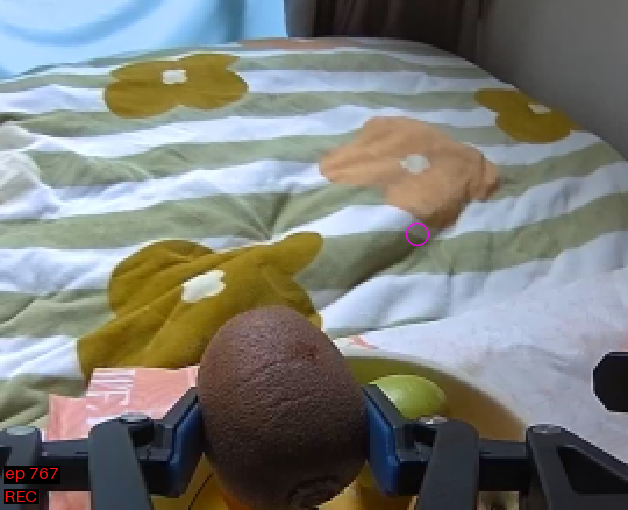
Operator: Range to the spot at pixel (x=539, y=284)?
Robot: Roughly 25.9 in.
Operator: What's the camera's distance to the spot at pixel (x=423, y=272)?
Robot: Roughly 25.5 in.
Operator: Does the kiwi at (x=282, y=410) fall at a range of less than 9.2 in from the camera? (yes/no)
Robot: Yes.
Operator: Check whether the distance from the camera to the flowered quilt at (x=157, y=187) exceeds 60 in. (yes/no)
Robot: No.
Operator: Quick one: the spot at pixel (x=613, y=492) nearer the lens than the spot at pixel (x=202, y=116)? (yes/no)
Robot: Yes.
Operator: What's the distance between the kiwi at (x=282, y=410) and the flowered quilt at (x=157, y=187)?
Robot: Roughly 25.5 in.
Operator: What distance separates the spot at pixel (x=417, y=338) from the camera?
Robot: Roughly 13.0 in.
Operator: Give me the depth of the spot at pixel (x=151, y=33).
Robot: Roughly 51.1 in.
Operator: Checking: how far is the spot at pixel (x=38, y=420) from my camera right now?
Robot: Roughly 16.8 in.
